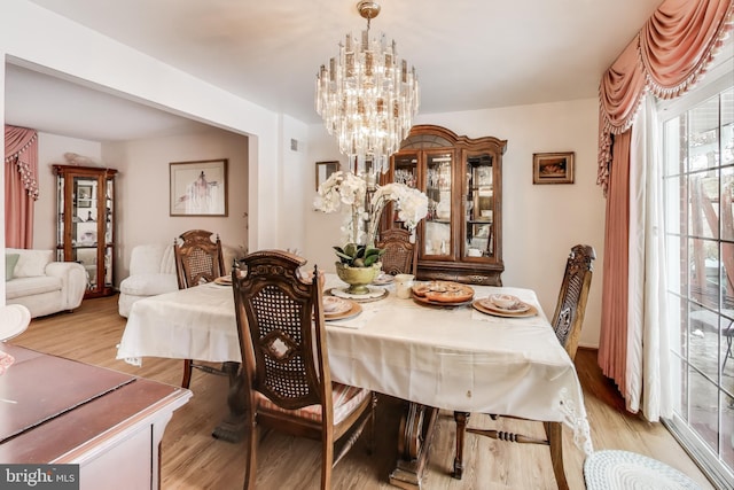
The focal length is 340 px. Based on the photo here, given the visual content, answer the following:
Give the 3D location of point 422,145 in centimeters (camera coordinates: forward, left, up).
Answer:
(330, -53, 96)

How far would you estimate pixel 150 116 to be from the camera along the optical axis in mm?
3859

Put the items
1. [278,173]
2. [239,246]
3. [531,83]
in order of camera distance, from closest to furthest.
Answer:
[531,83], [278,173], [239,246]

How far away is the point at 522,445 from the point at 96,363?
125 inches

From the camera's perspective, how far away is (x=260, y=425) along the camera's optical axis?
143cm

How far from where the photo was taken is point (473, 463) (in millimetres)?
1705

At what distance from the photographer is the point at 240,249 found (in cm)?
420

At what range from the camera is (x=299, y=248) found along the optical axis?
165 inches

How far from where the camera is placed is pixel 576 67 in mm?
2504

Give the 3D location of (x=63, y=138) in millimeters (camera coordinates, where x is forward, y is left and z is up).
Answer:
(4887, 4321, 1519)

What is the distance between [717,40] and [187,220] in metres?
5.26

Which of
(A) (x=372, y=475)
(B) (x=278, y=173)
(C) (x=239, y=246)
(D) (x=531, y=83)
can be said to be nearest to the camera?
(A) (x=372, y=475)

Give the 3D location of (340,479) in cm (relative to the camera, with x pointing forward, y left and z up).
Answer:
(158, 12, -108)

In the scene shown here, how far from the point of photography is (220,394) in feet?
7.69

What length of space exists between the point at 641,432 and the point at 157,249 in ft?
16.2

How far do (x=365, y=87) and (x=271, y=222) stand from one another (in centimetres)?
222

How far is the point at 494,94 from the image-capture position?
10.0 ft

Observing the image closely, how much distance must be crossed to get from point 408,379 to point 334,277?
1.34 meters

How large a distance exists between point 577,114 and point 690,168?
1.50 meters

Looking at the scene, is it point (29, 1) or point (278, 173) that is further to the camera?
point (278, 173)

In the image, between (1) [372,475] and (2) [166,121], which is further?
(2) [166,121]

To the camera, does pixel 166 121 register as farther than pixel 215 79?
Yes

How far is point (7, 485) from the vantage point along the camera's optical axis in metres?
0.52
